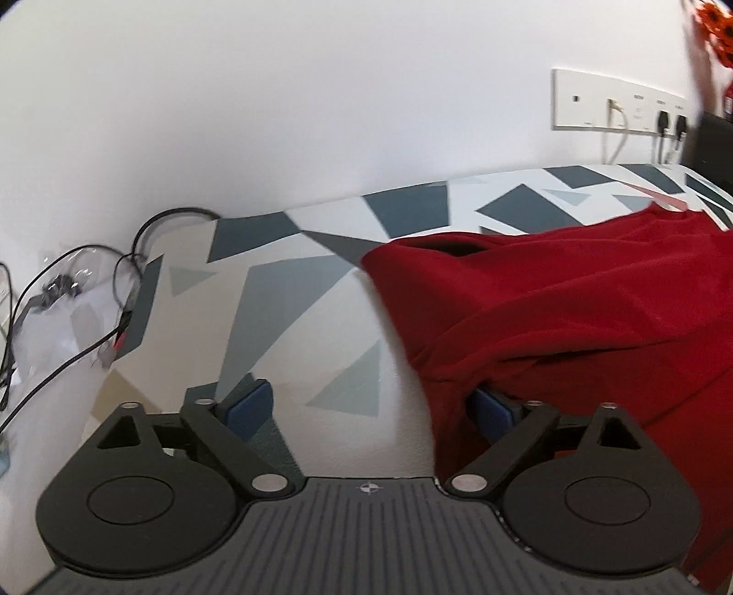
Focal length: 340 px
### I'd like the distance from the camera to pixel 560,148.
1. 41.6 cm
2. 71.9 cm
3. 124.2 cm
1.

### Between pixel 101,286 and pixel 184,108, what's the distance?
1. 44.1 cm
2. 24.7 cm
2.

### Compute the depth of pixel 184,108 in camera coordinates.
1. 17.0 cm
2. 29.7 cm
2.

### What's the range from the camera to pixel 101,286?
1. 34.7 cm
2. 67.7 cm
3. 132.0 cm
1.

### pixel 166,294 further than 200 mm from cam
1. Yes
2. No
1.

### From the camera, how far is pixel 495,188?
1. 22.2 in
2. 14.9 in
2.

